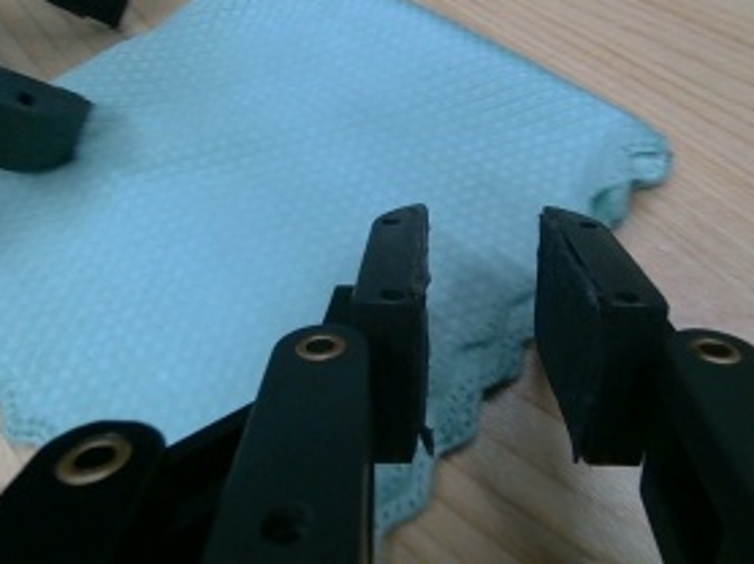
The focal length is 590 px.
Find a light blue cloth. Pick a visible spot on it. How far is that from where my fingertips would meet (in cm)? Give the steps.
Where the fingertips would meet: at (482, 272), depth ≈ 11.2 cm
Light blue cloth: at (112, 277), depth ≈ 12.2 cm
Ahead = object depth - fingertip depth = 12.2 - 11.2 = 1.0 cm
Right of the fingertips ≈ -7.6 cm
Down from the fingertips ≈ 0.2 cm
Total distance = √(ahead² + right² + down²) = √(1.0² + (-7.6)² + 0.2²) = 7.7 cm
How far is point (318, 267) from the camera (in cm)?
10.6
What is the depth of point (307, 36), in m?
0.150
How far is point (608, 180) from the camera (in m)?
0.124
